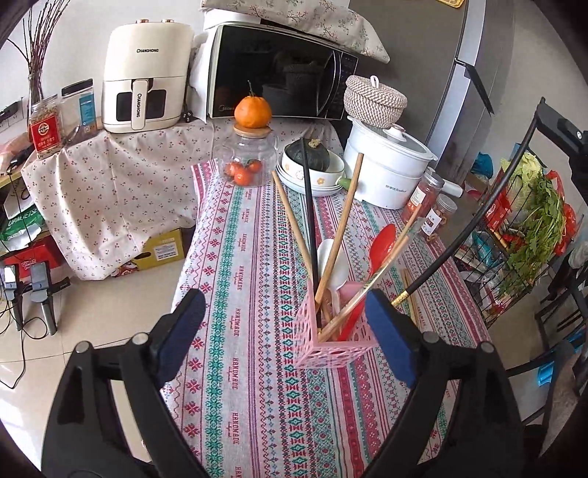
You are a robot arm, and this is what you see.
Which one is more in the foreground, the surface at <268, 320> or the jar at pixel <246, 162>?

The surface at <268, 320>.

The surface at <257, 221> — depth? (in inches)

Approximately 16.5 in.

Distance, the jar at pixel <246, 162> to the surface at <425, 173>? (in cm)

Approximately 41.7 cm.

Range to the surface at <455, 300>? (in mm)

Approximately 356 mm.

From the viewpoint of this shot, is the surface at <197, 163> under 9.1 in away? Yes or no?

No.

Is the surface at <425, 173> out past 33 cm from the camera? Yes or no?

Yes.

